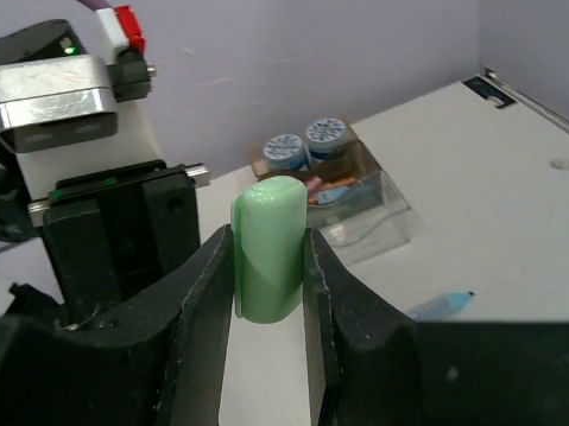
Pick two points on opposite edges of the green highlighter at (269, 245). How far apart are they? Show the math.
Actual size ≈ 4.6 cm
Endpoints: (269, 179), (269, 322)
Size in the image = 322 - 179 = 143 px
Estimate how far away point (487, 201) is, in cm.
61.8
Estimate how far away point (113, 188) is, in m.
0.203
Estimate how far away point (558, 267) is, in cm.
52.1
